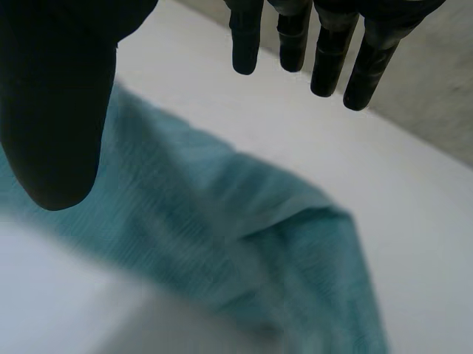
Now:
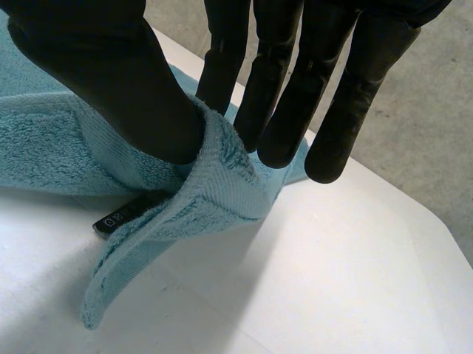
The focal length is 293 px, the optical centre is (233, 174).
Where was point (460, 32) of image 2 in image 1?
out of view
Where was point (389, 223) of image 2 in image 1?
[461, 221]
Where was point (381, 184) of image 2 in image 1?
[455, 170]
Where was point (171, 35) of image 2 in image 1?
[224, 24]
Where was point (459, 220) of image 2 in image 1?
out of view
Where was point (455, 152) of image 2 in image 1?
out of view
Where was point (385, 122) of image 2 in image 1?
[463, 100]
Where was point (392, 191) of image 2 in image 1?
[469, 177]
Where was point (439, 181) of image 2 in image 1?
out of view
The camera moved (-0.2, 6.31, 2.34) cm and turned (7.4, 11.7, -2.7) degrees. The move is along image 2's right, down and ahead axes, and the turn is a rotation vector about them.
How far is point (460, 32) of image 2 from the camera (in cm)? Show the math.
Match in image 1: out of view, so can't triangulate
Estimated depth ≈ 50.3 cm
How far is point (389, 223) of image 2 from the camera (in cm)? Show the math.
Match in image 1: (461, 221)
Lens distortion: small
With the camera's turn undone = (461, 221) rotated by (-7.4, -11.7, 2.7) degrees = (379, 261)
Parallax in y = 261 - 223 = 38 px
Pixels from centre = 261 - 174 = 87 px
Depth = (focal length · move down - pixels from centre · move ahead) / parallax = (293 · 6.31 - 87 · 2.34) / 38 = (1848.83 - 203.58) / 38 = 1645.25 / 38 = 43.3 cm
